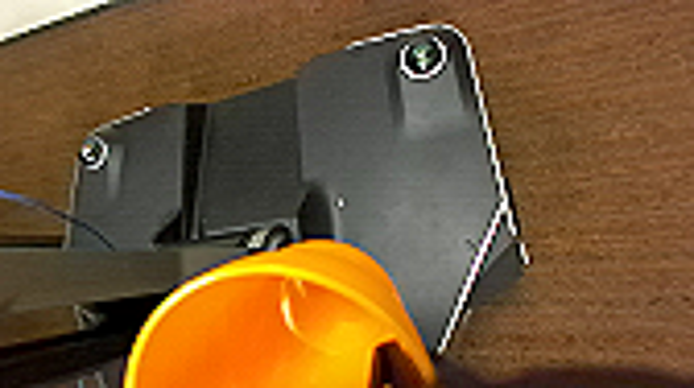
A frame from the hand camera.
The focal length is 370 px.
Compute the depth of the spot at x=270, y=191 in camera coordinates.
Approximately 52.3 cm.

Compute the depth of the spot at x=125, y=245 in camera coordinates.
Approximately 54.9 cm.

Compute the depth of the spot at x=431, y=361 in camera coordinates.
Approximately 10.9 cm.

